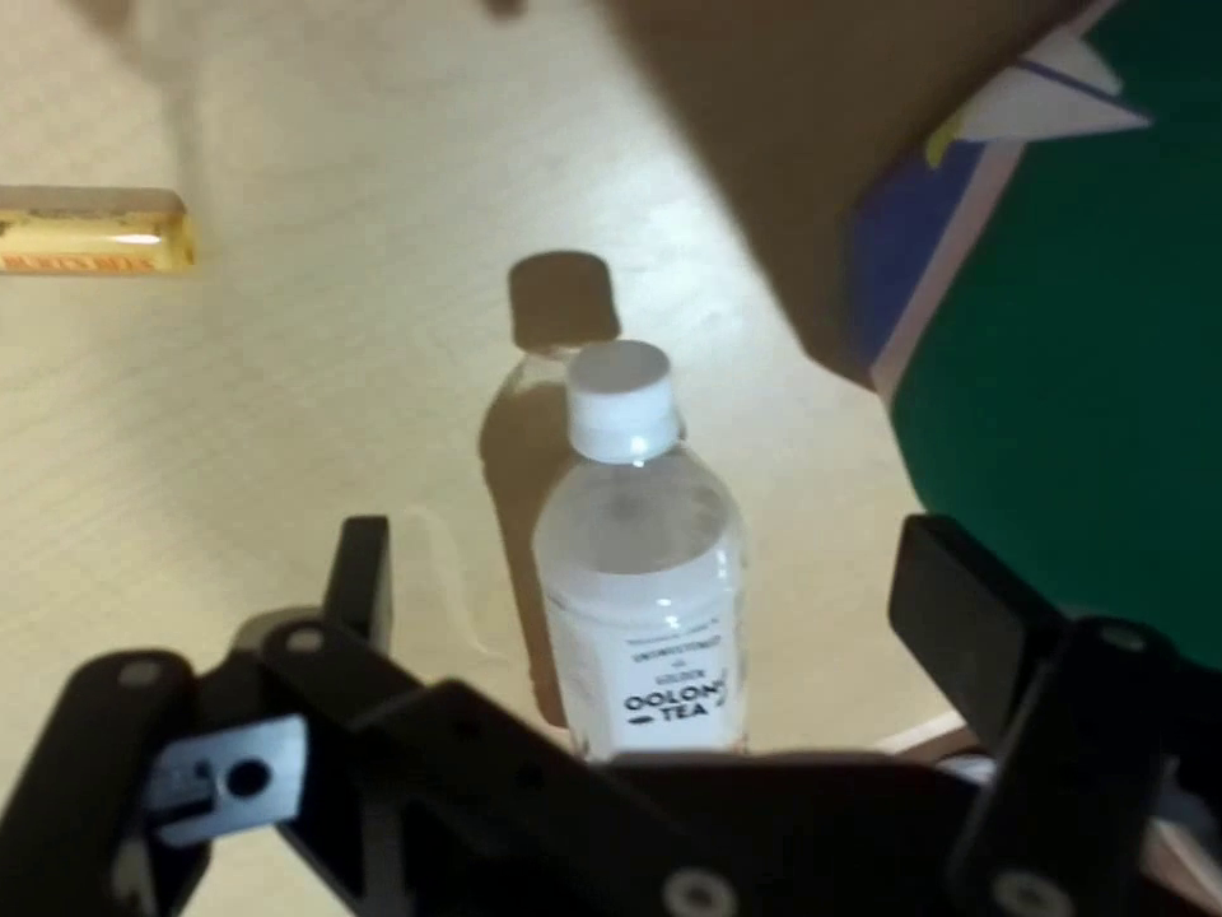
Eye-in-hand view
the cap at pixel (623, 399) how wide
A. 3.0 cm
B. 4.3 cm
A.
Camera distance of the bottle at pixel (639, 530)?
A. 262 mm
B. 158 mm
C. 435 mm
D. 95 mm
A.
